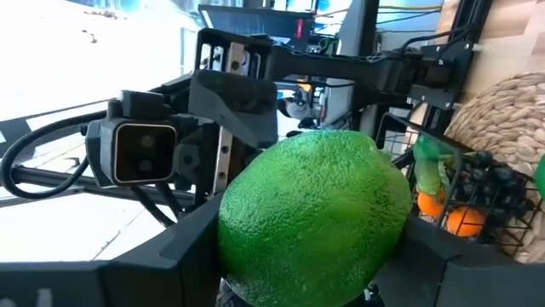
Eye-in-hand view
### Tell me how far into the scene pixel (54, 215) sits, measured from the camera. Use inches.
The camera is 100.1 in from pixel (54, 215).

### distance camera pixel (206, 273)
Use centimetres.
I'd say 7.5 cm.

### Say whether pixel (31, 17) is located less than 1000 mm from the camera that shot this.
Nope.

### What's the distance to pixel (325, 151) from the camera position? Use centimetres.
It's about 7.4 cm away.

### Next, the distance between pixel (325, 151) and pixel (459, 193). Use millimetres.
Approximately 338 mm.

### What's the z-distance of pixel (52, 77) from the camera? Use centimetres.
It's roughly 259.8 cm from the lens.

